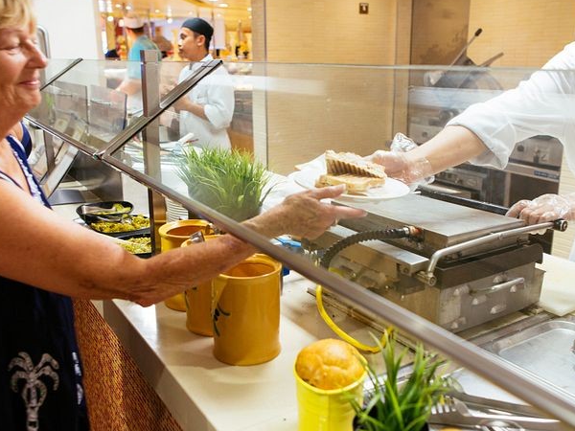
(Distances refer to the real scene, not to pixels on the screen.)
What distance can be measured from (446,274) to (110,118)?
154 centimetres

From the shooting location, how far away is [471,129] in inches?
58.3

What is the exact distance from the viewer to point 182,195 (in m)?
1.25

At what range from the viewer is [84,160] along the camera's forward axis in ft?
11.6

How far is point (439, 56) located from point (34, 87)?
502 centimetres

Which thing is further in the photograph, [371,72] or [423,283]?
[371,72]

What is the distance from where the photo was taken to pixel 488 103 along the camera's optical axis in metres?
1.43

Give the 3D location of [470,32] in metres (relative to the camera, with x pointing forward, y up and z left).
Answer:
(4.88, 1.61, -1.60)

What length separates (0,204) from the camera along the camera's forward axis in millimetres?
991

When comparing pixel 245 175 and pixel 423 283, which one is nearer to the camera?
pixel 423 283

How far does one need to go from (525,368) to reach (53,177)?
2.45m

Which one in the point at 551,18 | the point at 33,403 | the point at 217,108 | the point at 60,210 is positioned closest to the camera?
the point at 33,403

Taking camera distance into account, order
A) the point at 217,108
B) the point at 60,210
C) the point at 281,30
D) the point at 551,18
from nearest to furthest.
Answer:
the point at 217,108
the point at 60,210
the point at 551,18
the point at 281,30

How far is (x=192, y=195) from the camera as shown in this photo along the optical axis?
1259 mm

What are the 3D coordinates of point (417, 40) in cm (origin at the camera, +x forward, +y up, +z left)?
(603, 189, -140)

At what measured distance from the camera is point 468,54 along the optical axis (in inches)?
197

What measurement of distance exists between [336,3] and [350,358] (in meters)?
5.59

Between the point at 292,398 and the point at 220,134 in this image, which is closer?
the point at 292,398

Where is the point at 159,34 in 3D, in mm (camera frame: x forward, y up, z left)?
(14921, 4769, 3352)

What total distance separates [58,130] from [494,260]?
1923 millimetres

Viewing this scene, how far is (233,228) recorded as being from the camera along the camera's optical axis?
1013 mm

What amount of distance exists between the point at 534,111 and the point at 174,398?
1.09 meters

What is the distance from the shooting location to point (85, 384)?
7.20ft
